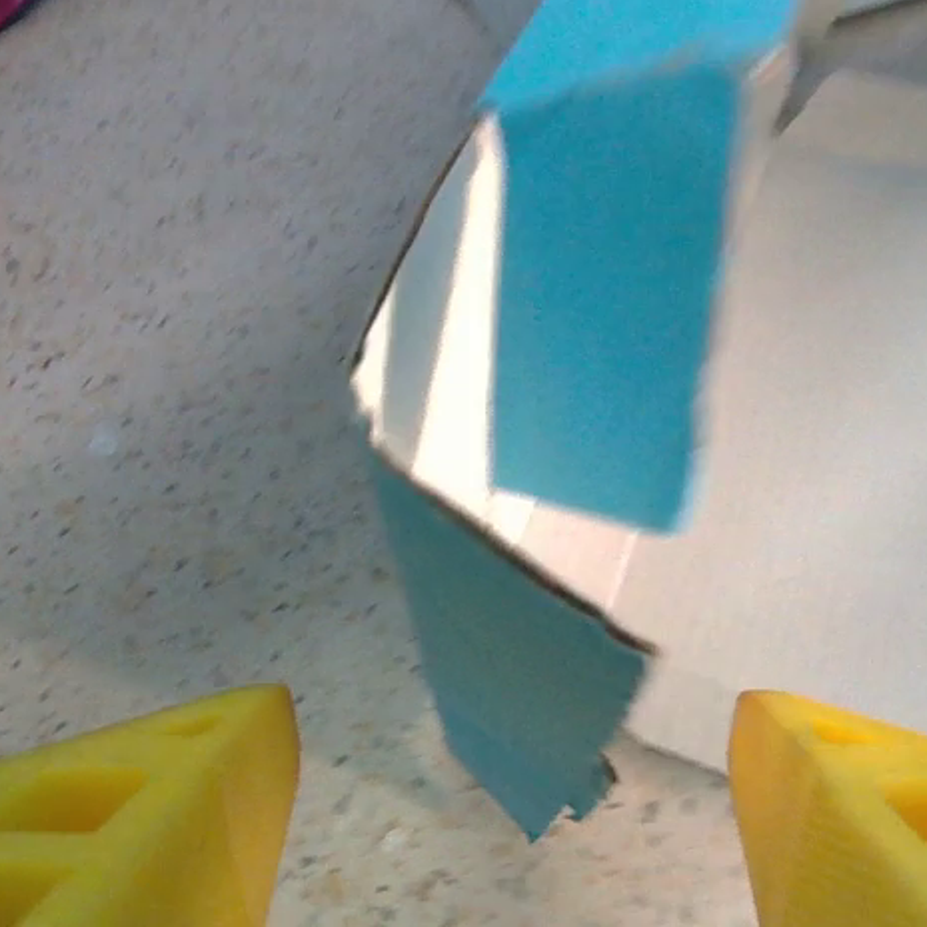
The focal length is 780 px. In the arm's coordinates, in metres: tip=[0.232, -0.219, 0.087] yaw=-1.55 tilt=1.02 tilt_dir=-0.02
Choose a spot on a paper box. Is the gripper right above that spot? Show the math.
Paper box: at (530, 372)
Where the gripper would land: (486, 809)
Offset right in the picture ≈ -0.002 m
Offset up in the picture ≈ 0.022 m
Picture right, in the arm's axes = (cos(yaw), sin(yaw)) = (cos(-1.55), sin(-1.55)) = (0.021, -1.000)
Picture up, in the arm's axes = (-sin(yaw), cos(yaw)) = (1.000, 0.021)
Move = offset right · picture right + offset up · picture up = -0.002 · (0.021, -1.000) + 0.022 · (1.000, 0.021) = (0.022, 0.002) m
New position = tip + move = (0.232, -0.219) + (0.022, 0.002) = (0.254, -0.217) m
Length of the move = √(0.022² + 0.002²) = 0.022 m
Lined up (within 0.02 m)? 0.022 ≥ 0.02, so no
